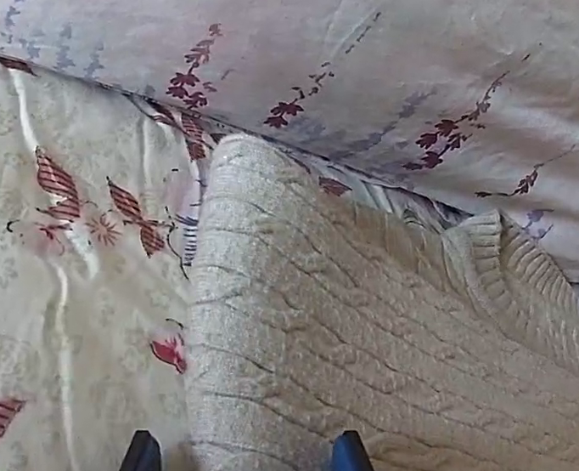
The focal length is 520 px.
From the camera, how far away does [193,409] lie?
0.393 ft

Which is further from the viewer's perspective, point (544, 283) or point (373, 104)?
point (544, 283)

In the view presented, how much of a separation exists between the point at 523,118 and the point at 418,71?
0.055m

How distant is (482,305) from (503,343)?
0.043 meters

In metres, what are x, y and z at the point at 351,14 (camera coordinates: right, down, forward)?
(0.021, -0.072, 0.158)

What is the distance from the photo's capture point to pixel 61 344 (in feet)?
0.397

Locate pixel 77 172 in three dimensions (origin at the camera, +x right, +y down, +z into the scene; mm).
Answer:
(-68, -22, 159)

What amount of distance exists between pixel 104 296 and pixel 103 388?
0.028m

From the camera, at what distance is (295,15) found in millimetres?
157

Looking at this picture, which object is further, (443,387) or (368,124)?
(368,124)

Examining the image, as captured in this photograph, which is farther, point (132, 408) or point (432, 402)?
point (432, 402)

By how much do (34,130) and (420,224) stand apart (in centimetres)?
18.4

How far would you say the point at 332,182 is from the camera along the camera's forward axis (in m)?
0.234

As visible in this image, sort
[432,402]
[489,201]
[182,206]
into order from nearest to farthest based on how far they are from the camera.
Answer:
[432,402]
[182,206]
[489,201]

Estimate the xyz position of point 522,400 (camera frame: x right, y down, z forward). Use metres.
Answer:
(0.090, 0.059, 0.177)

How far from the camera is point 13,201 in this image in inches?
5.46

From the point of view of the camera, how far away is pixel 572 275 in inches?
12.07

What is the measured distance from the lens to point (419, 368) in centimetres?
15.9

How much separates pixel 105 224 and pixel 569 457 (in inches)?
7.60

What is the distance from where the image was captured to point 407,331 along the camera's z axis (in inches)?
6.55

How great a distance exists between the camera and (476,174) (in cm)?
22.7

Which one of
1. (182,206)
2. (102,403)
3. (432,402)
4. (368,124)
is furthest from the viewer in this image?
(368,124)

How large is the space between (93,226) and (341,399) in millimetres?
88
